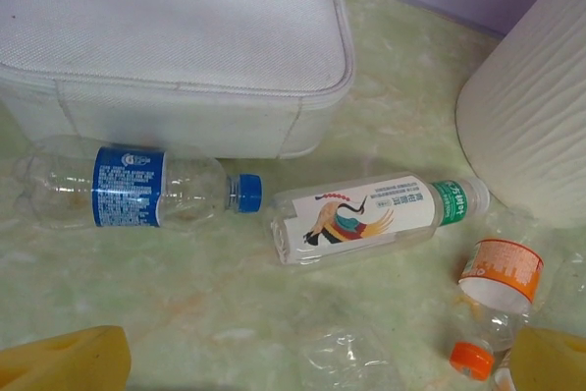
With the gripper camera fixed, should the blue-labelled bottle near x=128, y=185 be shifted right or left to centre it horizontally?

Right.

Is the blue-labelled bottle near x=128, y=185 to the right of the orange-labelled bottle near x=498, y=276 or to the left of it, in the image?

Left.

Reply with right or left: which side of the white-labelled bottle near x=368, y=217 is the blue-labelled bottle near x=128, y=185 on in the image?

Left.

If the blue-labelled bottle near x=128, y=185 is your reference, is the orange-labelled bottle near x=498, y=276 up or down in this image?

Down.

